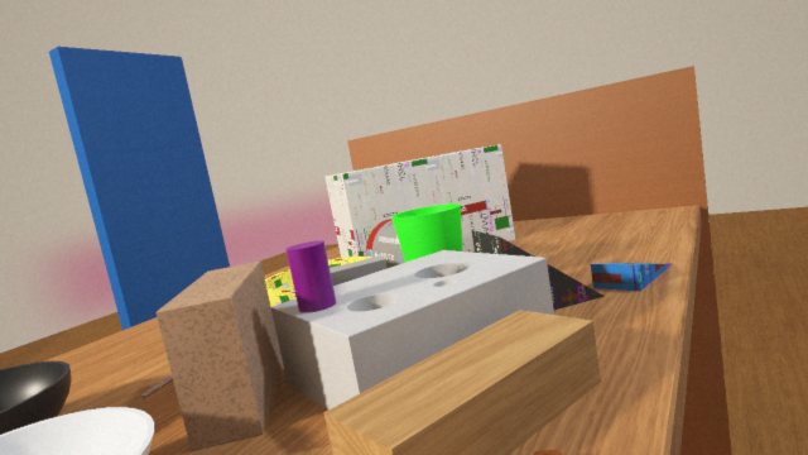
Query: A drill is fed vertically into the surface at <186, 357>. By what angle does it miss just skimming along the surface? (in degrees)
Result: 0
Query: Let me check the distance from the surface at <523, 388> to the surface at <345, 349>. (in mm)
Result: 96
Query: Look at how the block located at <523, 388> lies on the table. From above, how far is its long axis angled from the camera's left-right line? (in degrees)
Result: 40
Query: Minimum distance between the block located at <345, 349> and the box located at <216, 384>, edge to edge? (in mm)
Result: 7
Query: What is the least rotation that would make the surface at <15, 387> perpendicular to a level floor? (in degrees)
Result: 25
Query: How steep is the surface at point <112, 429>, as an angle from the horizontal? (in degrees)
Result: 61
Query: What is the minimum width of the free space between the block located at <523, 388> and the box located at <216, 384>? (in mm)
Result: 81
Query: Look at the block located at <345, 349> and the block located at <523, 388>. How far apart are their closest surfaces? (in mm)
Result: 13
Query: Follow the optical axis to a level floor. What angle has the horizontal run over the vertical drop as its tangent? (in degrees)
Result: 82
